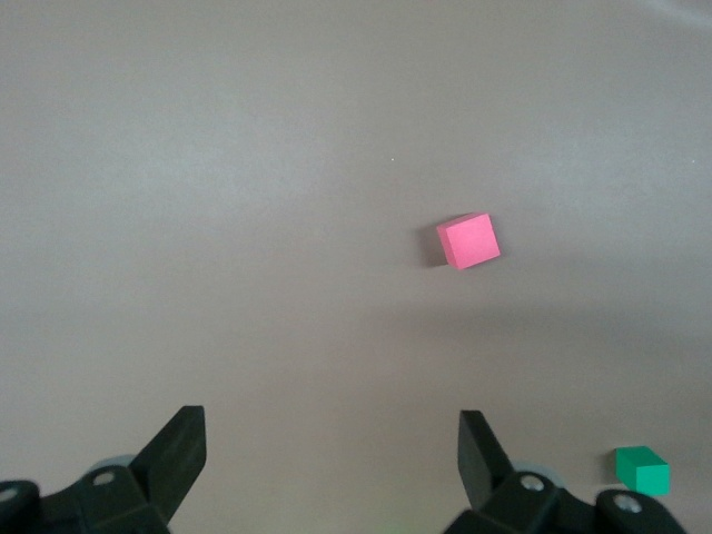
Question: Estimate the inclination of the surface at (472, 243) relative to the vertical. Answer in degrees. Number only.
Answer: 90

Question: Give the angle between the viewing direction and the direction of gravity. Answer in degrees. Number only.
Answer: 8

